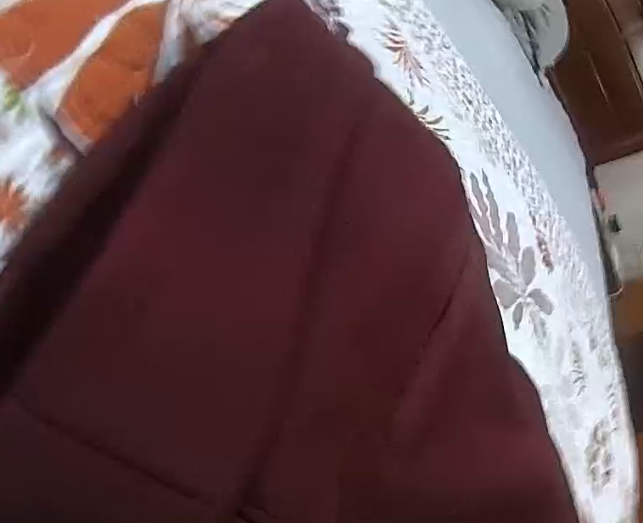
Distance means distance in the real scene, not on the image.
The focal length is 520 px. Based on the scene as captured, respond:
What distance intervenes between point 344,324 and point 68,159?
0.08 metres

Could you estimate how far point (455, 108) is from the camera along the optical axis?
51.1cm

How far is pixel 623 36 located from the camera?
154.8 cm

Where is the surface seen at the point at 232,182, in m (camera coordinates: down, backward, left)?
(-0.018, -0.114, 0.019)

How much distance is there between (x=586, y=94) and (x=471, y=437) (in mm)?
1910

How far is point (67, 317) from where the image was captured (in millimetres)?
83

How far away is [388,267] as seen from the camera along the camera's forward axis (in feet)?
0.47

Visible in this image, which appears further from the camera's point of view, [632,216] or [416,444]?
[632,216]

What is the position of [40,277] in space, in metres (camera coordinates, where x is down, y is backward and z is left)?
(0.001, -0.100, 0.060)

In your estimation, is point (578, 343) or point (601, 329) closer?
point (578, 343)

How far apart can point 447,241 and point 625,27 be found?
1949 millimetres

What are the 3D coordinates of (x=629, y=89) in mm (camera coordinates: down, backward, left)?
(-719, -1645, -1134)

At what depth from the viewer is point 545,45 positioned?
1314 mm

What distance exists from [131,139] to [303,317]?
0.06m

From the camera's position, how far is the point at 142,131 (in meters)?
0.13

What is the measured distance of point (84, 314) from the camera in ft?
0.28

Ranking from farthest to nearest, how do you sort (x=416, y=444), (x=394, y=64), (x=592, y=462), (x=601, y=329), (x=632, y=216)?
(x=632, y=216), (x=601, y=329), (x=592, y=462), (x=394, y=64), (x=416, y=444)

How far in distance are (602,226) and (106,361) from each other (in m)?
2.10

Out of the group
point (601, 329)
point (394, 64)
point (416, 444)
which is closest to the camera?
point (416, 444)

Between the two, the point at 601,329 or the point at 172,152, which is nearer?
the point at 172,152

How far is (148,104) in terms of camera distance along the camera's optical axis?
0.439 ft

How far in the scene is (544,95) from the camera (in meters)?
1.31
